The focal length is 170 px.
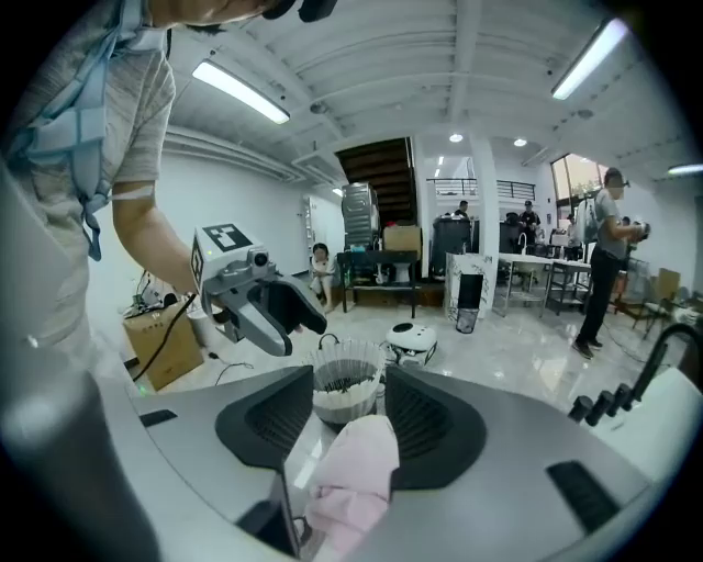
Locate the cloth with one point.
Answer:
(352, 467)

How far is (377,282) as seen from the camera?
244.1cm

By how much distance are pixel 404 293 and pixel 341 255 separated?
119.9 centimetres

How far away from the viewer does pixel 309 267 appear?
441.5 cm

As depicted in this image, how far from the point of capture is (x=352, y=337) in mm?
1741

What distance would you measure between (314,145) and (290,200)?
1.436 m

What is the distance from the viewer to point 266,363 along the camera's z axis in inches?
52.26

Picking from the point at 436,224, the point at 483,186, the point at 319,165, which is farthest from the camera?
the point at 319,165

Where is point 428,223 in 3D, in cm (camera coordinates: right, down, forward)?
(126.5, -96.9, 231.3)

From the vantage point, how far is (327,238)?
5.050 m

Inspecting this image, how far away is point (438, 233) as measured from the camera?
2.349 metres

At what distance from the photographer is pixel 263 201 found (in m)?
2.836

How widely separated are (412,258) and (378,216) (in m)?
1.406

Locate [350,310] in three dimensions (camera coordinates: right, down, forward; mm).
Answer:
(56, 372, 2488)

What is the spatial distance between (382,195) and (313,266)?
2.372 m

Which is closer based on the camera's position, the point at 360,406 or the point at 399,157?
the point at 360,406

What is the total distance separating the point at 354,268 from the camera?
9.430 feet

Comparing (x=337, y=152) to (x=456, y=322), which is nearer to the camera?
(x=456, y=322)
